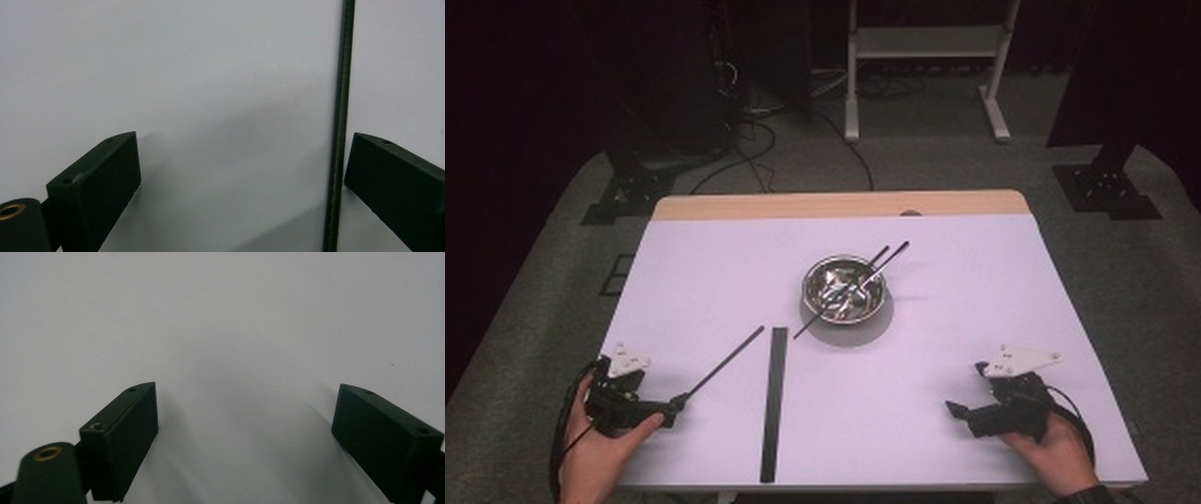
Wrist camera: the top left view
What's the 3D distance pixel (x=388, y=103) to the thin black rod at (x=338, y=130)?
Around 3.2 cm
Tell me which of pixel (x=105, y=113) and pixel (x=361, y=224) sits nearer to the lens.
Pixel (x=361, y=224)
I want to know how far the thin black rod at (x=338, y=130) is from the camera.
Around 11.0 cm
